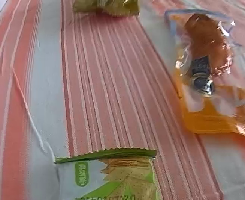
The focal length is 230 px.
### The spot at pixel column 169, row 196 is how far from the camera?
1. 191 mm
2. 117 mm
2.

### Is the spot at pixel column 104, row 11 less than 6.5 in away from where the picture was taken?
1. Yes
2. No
2.

